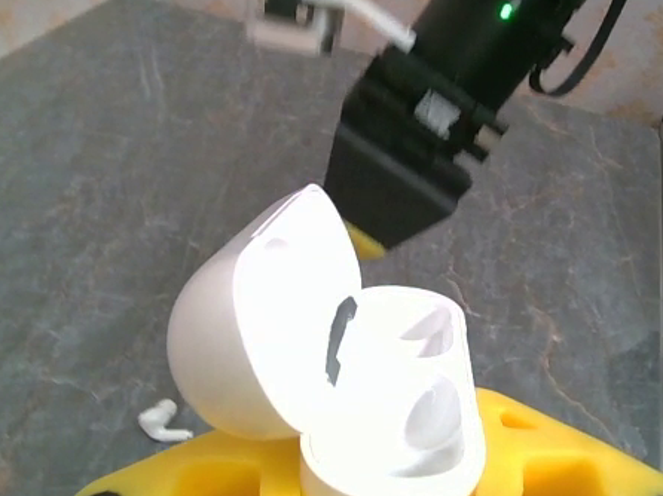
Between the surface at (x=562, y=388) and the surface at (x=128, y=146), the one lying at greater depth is the surface at (x=128, y=146).
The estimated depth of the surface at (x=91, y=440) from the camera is 14 inches.
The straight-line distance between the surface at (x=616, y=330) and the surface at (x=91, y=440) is 14 inches.
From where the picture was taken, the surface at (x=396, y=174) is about 9 inches away.
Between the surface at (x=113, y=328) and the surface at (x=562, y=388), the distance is 12 inches.
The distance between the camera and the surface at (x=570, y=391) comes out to 15 inches.
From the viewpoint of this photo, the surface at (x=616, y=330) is 17 inches away.
